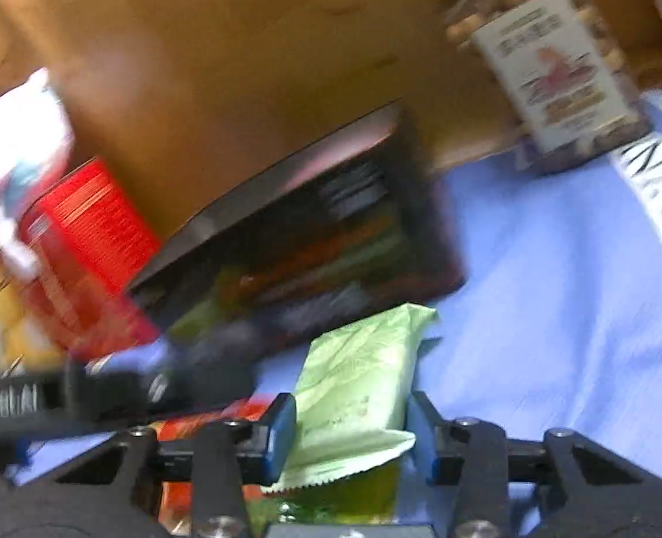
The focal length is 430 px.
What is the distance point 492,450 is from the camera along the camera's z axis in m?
0.078

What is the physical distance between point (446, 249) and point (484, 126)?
0.601ft

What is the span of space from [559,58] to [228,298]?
23.2 centimetres

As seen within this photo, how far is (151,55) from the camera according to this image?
1.187 feet

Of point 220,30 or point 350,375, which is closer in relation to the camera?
point 350,375

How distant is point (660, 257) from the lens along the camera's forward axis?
0.410ft

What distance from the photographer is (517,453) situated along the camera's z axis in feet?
0.265

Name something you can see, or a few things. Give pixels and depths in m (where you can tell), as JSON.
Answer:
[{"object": "red carton", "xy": [87, 242], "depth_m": 0.387}, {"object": "dark open box", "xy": [303, 254], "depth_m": 0.212}, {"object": "orange-red packet", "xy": [176, 497]}, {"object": "gold-lidded nut jar", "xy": [541, 62], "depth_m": 0.205}, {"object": "blue cloth", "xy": [594, 347], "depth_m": 0.116}, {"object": "pale green snack packet", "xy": [361, 376], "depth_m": 0.137}]

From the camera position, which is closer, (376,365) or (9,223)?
(376,365)

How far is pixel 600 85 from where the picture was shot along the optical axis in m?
0.196

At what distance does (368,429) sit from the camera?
0.114 m

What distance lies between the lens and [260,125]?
0.386m

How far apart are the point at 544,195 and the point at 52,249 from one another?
1.438 ft

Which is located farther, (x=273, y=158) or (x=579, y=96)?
(x=273, y=158)

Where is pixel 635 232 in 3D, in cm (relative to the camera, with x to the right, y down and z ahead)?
(12.1, -1.7, 14.3)

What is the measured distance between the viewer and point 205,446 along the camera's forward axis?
82 millimetres

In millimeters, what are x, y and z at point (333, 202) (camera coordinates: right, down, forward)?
(1, -30, 195)

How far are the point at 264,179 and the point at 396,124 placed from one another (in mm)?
159
